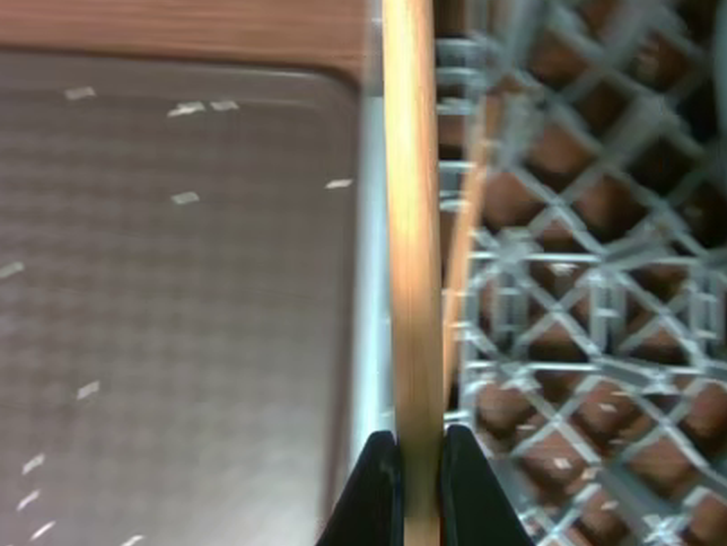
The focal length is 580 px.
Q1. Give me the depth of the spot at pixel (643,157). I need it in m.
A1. 0.289

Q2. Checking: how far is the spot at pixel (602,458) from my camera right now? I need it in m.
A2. 0.287

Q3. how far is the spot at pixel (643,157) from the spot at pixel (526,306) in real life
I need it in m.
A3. 0.099

